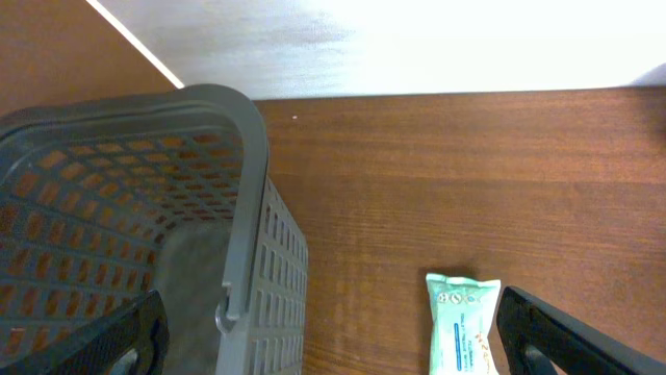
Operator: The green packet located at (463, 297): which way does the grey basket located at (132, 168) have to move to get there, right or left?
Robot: right
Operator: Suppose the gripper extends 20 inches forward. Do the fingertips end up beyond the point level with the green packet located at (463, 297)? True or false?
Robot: True
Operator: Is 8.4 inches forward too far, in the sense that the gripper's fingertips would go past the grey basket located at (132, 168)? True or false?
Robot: False
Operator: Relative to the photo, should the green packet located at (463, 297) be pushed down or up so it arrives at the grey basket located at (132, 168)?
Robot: up
